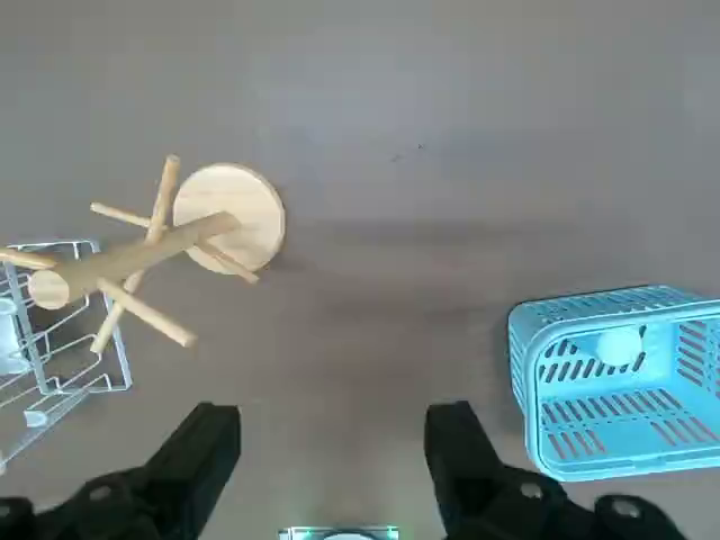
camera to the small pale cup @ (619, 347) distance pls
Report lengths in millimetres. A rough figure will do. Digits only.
536
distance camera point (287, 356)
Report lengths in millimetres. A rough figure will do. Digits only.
641
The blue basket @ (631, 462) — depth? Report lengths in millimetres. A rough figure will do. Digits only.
515
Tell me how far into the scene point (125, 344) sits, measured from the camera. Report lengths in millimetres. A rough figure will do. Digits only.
641
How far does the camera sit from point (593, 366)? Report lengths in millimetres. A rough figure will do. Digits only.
637
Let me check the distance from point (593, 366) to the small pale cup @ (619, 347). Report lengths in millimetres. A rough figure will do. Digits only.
112
